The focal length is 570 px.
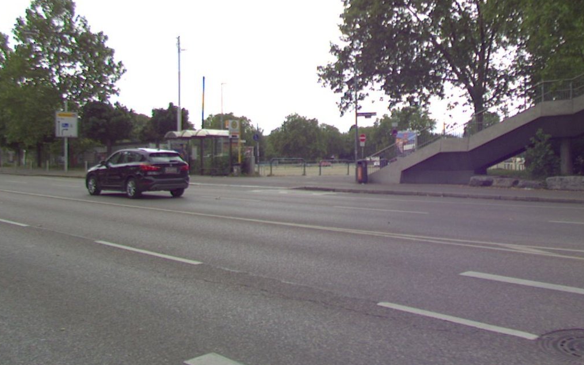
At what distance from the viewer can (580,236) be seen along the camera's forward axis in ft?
29.6

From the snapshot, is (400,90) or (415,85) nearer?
(400,90)

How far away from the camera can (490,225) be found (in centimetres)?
1076

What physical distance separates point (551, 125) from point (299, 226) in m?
16.4

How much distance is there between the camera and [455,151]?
24231mm

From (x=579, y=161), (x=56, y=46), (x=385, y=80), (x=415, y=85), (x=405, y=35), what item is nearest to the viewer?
(x=579, y=161)

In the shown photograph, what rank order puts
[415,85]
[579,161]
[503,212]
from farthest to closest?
[415,85]
[579,161]
[503,212]

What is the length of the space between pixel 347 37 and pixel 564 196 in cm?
1431

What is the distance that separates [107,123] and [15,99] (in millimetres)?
8300

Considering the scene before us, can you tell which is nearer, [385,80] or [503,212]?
[503,212]

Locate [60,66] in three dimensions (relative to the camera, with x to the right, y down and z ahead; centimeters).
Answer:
(-1899, -943, 4971)

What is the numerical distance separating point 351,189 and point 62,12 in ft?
117

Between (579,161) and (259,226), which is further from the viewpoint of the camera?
(579,161)

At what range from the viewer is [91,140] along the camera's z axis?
1996 inches

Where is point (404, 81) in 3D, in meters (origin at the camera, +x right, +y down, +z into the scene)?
(6.00, -5.21, 29.82)

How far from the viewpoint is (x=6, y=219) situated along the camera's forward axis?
13022mm

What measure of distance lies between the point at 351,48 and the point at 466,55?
307 inches

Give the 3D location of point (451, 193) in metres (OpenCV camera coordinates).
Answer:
(5.71, 0.39, 20.08)

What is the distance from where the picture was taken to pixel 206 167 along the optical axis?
61.1 feet

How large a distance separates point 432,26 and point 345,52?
194 inches

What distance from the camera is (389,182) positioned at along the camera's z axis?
84.1 feet

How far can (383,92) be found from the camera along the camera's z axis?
35.3 meters

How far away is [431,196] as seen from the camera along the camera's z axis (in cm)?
2041
